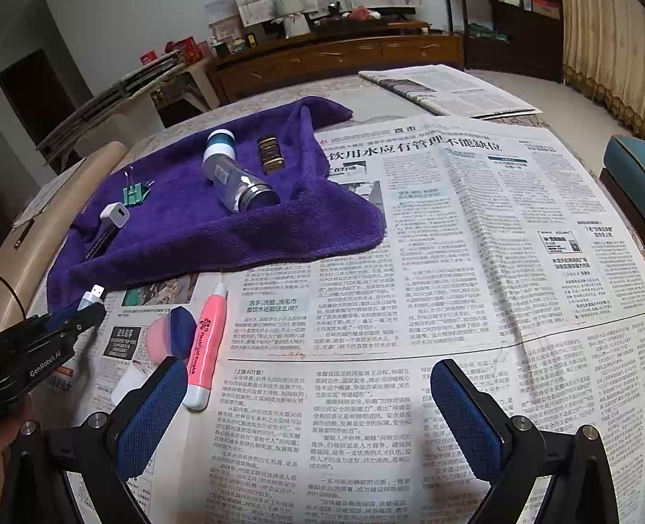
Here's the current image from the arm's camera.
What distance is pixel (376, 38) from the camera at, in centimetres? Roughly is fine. 148 centimetres, roughly.
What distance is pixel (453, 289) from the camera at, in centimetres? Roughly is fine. 17 centimetres, roughly.
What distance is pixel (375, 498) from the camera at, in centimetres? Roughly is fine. 10 centimetres, roughly.
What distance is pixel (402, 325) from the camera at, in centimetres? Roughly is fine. 16 centimetres, roughly.
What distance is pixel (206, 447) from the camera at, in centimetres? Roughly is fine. 13 centimetres, roughly.
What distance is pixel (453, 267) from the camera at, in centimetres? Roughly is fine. 18 centimetres, roughly.
